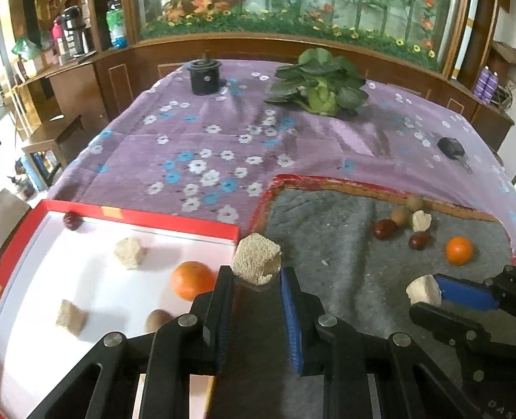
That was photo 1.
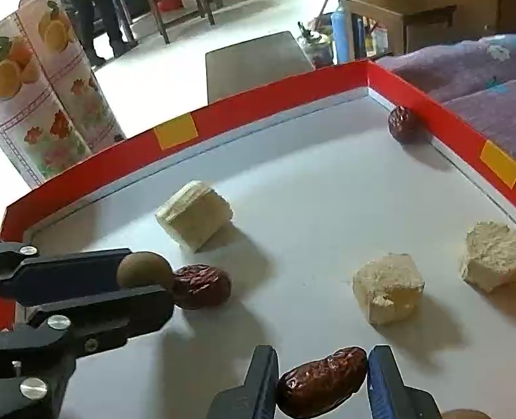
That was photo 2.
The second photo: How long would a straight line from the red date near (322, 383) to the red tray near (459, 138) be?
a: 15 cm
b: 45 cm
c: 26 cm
a
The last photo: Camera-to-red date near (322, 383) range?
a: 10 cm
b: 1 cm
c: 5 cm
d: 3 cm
a
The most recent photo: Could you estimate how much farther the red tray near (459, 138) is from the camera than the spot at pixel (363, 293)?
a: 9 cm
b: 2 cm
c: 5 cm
c
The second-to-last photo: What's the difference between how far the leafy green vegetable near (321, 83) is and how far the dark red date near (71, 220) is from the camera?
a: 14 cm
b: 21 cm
a
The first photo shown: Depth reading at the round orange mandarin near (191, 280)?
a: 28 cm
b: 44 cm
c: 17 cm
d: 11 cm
c
